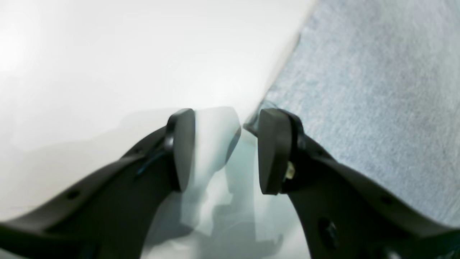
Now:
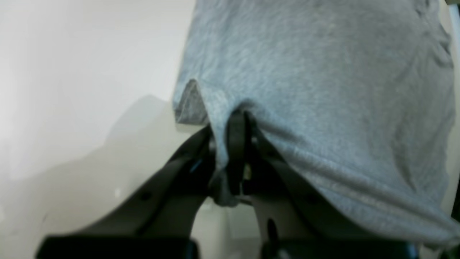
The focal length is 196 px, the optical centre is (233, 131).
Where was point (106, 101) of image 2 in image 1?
[187, 72]
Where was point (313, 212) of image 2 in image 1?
on the gripper
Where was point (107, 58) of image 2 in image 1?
[199, 23]
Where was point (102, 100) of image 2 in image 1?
[182, 69]
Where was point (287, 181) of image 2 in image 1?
on the gripper
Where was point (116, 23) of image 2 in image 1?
out of view
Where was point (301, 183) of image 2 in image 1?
on the gripper
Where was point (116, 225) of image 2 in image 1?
on the gripper
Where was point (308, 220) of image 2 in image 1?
on the gripper
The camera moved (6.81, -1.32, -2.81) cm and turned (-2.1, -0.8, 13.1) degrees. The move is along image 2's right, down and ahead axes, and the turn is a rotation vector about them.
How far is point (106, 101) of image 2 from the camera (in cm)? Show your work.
Same point in image 1: (187, 72)
Lens distortion: small
Without the rotation = (187, 72) rotated by (2.1, 0.8, -13.1) degrees = (176, 76)
Disparity in x = 176 - 106 = 70 px
Pixels from centre = 176 - 233 = -57 px
Depth = (focal length * move right - pixels from centre * move ahead) / disparity = (196 * 6.81 - (-57) * (-2.81)) / 70 = (1334.76 - 160.17) / 70 = 1174.59 / 70 = 16.8 cm
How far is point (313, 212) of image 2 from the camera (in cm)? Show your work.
Same point in image 1: it moves with the camera, so can't triangulate
Estimated depth ~ 5.9 cm
